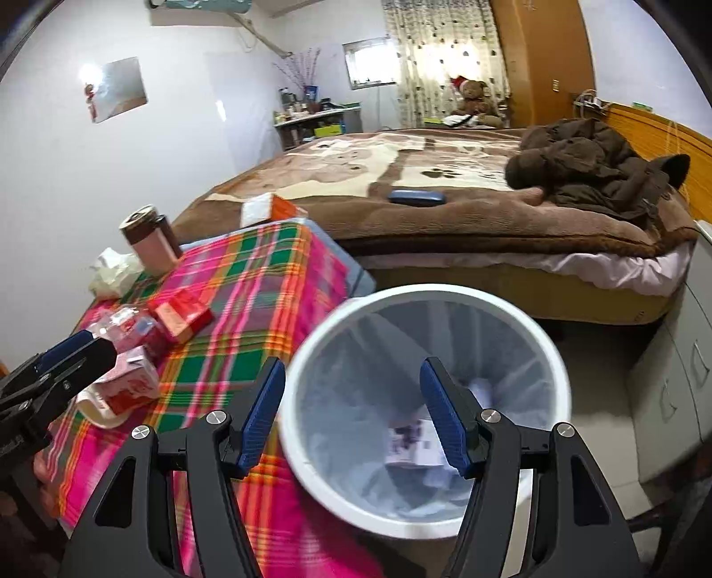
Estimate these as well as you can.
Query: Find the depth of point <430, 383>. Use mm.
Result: 101 millimetres
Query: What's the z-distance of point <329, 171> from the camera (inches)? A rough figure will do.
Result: 38 inches
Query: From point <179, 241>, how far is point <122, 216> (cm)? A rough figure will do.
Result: 81 centimetres
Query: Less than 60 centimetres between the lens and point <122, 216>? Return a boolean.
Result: false
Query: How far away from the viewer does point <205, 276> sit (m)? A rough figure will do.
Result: 0.41 metres
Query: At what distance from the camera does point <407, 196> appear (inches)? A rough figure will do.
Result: 25 inches
